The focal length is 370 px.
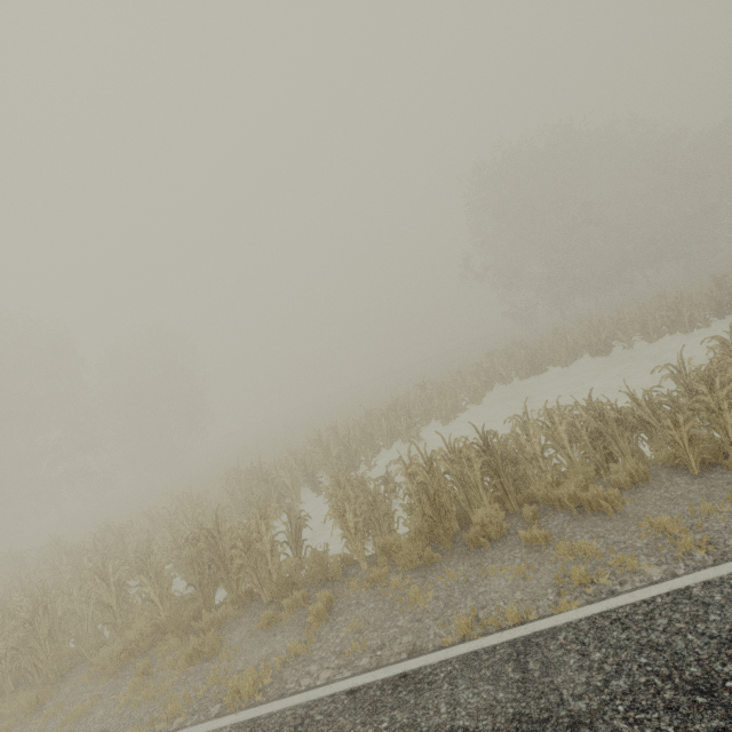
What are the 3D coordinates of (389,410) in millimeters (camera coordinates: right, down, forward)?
(1136, 2134, 17734)

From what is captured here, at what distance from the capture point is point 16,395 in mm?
26719

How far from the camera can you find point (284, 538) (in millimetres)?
11867

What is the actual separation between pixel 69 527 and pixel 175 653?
28.8 metres

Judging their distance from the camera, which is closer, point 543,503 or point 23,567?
point 543,503

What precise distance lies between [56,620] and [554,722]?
400 inches

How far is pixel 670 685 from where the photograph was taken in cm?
331

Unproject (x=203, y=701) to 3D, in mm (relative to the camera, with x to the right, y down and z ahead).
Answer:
(-2494, 5138, 5602)

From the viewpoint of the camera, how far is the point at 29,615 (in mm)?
7855

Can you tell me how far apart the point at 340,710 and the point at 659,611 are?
384cm

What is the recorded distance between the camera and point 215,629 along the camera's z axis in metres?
7.34

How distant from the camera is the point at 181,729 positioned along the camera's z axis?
5082 millimetres

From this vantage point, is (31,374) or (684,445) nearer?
(684,445)

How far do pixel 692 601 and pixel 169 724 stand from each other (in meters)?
7.15

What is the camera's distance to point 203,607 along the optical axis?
8.12 m

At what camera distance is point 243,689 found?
522 centimetres

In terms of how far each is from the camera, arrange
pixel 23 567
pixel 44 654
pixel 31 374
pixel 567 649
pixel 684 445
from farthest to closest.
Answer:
pixel 31 374, pixel 23 567, pixel 44 654, pixel 684 445, pixel 567 649

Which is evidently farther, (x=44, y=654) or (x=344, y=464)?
(x=344, y=464)

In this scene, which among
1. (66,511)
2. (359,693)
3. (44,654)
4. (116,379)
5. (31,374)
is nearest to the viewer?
(359,693)
